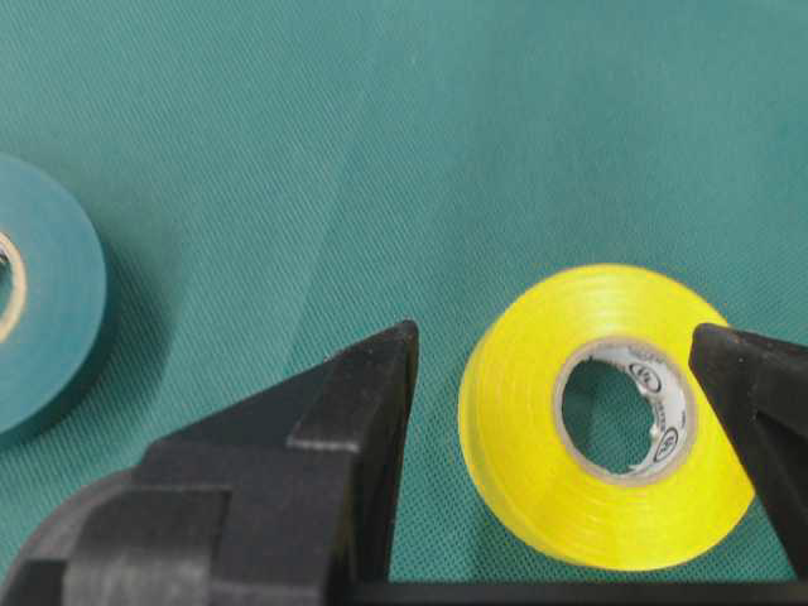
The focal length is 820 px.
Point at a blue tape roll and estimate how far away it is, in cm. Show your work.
Pixel: (54, 312)
Endpoints: (54, 182), (54, 422)
Size in the image = 422 − 182 = 240 px
True size ≈ 5.7 cm
Distance = focal length × true size / size in the image = 820 × 5.7 / 240 = 19.5 cm
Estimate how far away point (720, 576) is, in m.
0.209
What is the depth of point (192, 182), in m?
0.218
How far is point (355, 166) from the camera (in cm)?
22.7
